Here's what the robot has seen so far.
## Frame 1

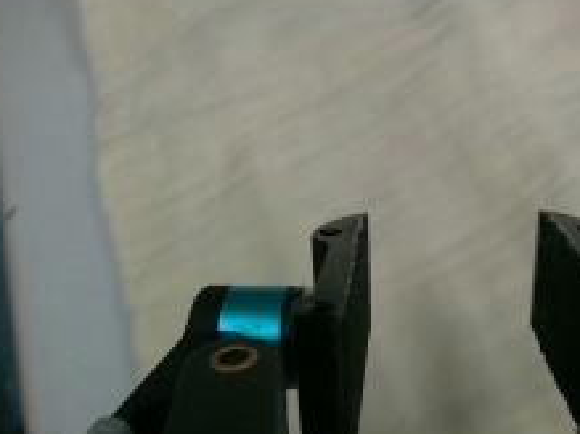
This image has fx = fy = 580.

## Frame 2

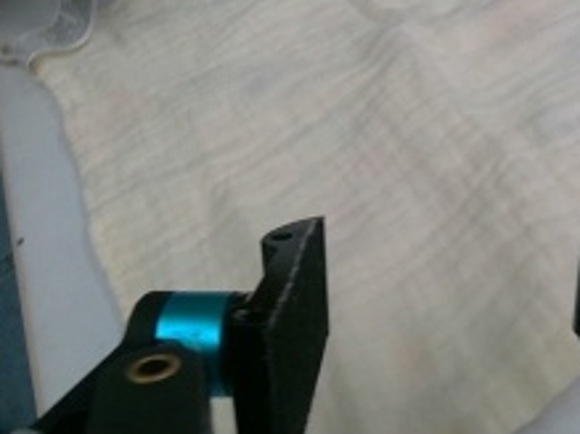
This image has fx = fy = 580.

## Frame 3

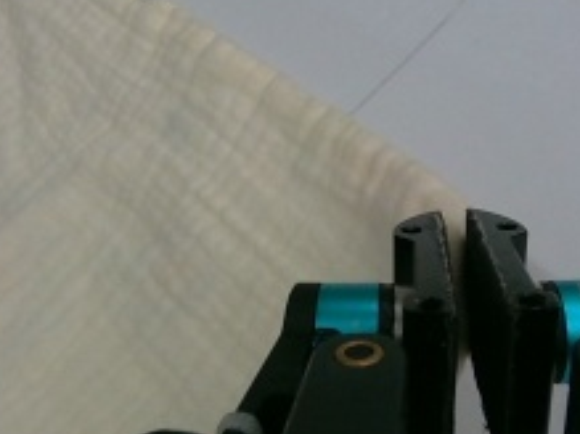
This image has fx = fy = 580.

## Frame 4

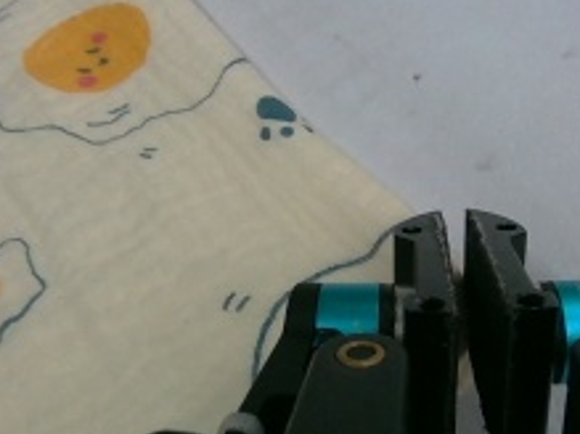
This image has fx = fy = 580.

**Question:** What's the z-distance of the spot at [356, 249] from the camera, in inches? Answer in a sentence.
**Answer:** Its depth is about 4.8 inches.

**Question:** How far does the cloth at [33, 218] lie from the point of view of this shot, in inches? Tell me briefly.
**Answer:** 6.0 inches from the camera.

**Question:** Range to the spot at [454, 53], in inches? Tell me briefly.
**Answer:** About 5.7 inches from the camera.

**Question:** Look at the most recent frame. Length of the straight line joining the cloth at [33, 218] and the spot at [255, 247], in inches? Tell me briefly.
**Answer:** Just about 2.4 inches.

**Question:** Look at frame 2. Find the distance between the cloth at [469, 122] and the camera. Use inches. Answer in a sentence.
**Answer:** I'd say 7.4 inches.

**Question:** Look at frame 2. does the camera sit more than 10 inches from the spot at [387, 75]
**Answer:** No.

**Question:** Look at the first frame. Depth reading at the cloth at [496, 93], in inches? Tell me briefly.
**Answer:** Maybe 6.9 inches.

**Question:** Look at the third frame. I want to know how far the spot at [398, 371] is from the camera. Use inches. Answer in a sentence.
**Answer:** The spot at [398, 371] sits about 2.5 inches away.

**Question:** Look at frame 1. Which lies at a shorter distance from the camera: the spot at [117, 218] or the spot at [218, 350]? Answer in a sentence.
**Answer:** Pretty sure it's the spot at [218, 350].

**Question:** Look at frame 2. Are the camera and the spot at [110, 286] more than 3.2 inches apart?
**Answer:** Yes.

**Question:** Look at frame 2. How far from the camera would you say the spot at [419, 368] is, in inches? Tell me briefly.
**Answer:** 5.5 inches from the camera.

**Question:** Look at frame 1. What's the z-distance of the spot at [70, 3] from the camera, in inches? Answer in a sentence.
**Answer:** It's roughly 10.1 inches from the lens.

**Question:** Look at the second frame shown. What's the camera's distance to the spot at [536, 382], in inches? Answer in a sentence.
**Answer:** The spot at [536, 382] sits about 5.0 inches away.

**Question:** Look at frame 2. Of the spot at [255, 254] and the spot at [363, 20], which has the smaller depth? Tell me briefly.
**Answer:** The spot at [255, 254], by the look of it.

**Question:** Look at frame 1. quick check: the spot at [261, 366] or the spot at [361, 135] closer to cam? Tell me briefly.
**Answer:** the spot at [261, 366]

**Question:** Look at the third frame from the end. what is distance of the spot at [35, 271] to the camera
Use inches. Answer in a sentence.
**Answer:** The depth is 8.3 inches.

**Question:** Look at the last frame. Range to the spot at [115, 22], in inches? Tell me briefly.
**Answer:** 7.2 inches, roughly.

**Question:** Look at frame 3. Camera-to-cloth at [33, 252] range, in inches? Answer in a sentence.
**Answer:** The camera is 7.5 inches from the cloth at [33, 252].

